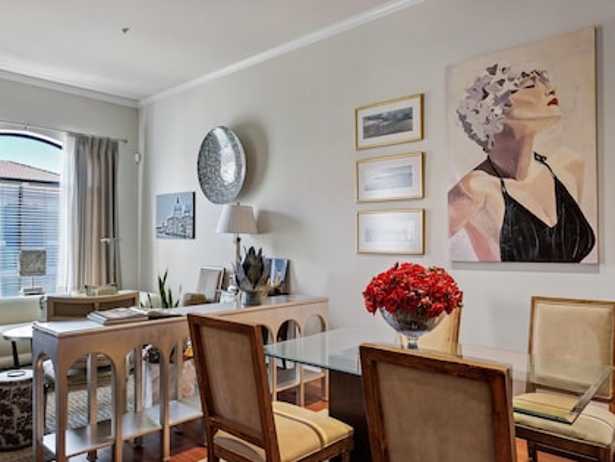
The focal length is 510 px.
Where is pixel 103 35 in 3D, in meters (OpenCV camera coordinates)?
(-1.86, -1.77, 4.54)

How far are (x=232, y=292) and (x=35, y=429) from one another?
87.9 inches

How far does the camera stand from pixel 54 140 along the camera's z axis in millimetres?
6071

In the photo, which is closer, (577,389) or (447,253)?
(577,389)

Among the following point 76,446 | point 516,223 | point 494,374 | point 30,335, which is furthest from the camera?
point 30,335

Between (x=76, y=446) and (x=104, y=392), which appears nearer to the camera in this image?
(x=76, y=446)

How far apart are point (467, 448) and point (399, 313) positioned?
930 mm

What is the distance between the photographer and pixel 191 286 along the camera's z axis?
5892mm

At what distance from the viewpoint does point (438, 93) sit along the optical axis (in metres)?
3.70

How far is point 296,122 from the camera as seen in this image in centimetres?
472

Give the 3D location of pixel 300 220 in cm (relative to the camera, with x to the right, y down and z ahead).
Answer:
(-7, -9, 468)

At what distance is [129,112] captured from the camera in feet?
22.0

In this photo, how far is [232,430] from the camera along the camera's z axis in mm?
2064

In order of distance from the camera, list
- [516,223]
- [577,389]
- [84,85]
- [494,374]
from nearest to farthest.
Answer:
[494,374] → [577,389] → [516,223] → [84,85]

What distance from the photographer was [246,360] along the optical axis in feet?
6.31

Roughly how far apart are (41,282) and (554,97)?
5592mm

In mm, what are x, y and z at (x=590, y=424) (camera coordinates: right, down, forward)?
(1218, 833, 2235)

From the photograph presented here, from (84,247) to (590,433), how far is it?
562 centimetres

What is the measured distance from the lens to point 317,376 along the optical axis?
4231 mm

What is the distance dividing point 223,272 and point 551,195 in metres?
3.27

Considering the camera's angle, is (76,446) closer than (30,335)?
Yes

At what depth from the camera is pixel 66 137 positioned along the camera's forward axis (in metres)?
6.08

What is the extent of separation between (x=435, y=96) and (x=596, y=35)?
1038 millimetres
